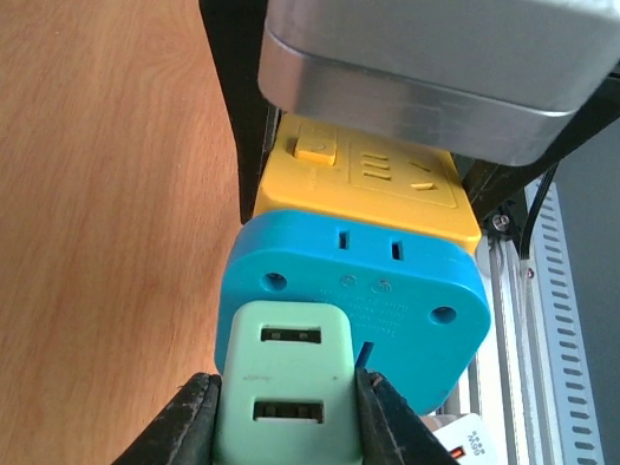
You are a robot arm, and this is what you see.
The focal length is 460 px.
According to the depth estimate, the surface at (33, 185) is 278 millimeters from the camera.
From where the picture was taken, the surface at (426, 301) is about 107 millimeters away.
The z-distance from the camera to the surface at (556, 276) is 423 millimeters.
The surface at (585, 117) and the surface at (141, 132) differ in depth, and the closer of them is the surface at (585, 117).
